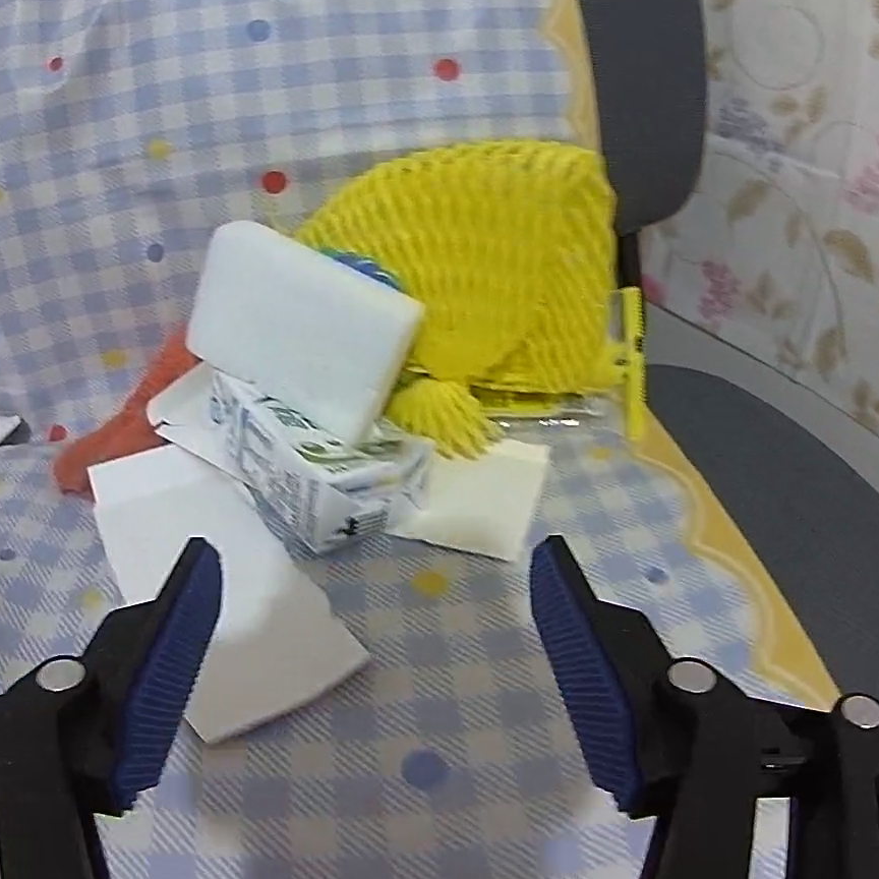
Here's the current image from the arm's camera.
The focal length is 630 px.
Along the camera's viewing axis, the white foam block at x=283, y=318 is 28.0 cm out.
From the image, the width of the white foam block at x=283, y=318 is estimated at 7.1 cm.
